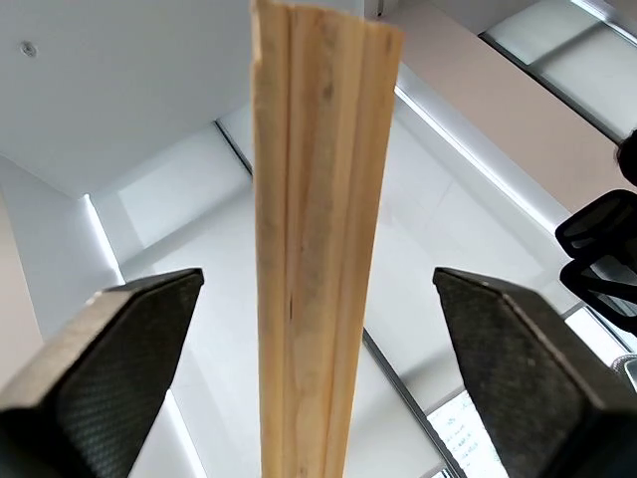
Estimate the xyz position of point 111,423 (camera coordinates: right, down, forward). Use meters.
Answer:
(-0.042, 0.034, 0.062)

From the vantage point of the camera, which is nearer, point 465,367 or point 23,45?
point 465,367

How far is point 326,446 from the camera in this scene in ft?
0.41

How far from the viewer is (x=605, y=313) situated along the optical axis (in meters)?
1.18

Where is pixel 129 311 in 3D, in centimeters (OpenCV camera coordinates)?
(-4.1, 1.2, 6.6)

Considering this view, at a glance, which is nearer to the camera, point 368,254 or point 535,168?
point 368,254

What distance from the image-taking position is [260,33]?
78 mm

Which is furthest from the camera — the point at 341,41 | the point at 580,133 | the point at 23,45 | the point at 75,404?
the point at 580,133

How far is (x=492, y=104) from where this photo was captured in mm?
1635

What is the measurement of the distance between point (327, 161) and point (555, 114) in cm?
204.5

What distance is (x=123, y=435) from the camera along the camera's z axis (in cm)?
6.6

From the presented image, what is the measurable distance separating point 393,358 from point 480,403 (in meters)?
1.57

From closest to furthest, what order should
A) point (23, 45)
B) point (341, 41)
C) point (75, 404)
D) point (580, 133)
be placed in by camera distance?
point (75, 404)
point (341, 41)
point (23, 45)
point (580, 133)

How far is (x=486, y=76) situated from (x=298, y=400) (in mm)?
2146

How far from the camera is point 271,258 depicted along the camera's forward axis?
97 millimetres

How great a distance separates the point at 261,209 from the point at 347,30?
53 millimetres

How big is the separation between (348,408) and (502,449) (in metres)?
0.07

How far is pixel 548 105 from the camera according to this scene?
5.195 feet

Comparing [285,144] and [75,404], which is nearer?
[75,404]

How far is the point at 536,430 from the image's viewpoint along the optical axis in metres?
0.06

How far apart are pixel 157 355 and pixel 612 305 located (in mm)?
1648

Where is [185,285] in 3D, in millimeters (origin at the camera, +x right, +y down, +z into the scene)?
(-39, 8, 88)

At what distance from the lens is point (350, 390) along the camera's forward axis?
11.9cm
